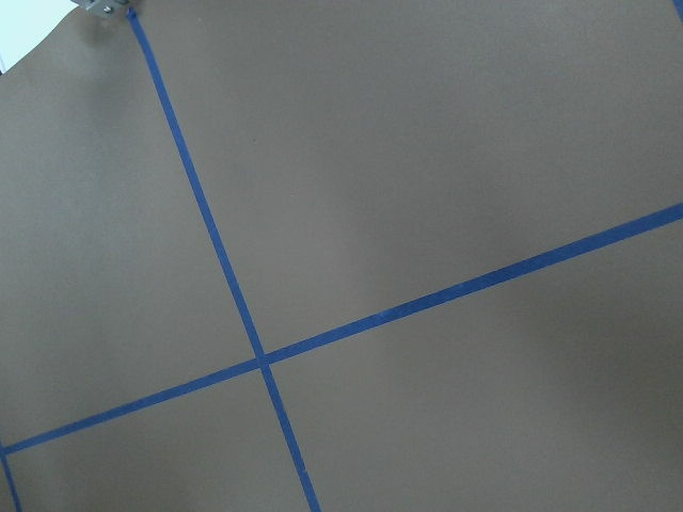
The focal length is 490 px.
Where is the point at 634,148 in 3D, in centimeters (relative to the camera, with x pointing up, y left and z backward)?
(7.1, -19.7, -33.0)

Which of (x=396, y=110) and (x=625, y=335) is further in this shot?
(x=396, y=110)

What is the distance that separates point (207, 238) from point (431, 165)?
0.220 m

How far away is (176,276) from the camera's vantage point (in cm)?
48.1

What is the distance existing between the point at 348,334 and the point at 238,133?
0.672 ft

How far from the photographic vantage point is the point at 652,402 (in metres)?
0.335

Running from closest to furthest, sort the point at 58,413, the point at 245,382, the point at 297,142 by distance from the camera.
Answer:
the point at 297,142 < the point at 245,382 < the point at 58,413

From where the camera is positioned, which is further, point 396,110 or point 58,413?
point 58,413

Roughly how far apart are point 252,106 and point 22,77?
0.989 ft

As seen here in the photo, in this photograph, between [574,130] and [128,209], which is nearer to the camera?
[574,130]

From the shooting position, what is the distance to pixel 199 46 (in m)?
0.455

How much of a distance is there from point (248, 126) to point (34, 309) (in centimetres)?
34.1

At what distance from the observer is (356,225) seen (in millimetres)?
408

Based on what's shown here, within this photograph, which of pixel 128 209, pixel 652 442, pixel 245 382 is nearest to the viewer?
pixel 652 442

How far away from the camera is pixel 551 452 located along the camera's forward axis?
0.361 meters

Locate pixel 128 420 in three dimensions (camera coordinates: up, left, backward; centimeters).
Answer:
(-17.5, 22.3, -51.5)

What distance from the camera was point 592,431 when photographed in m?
0.350

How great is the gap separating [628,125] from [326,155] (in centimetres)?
22.2

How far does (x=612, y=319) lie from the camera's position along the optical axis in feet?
1.120

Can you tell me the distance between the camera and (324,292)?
0.422 meters

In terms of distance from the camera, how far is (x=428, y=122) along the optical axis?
38.1cm

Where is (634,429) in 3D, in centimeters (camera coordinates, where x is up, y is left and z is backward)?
(-12.1, -20.3, -34.0)

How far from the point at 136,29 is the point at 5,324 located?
0.374 metres
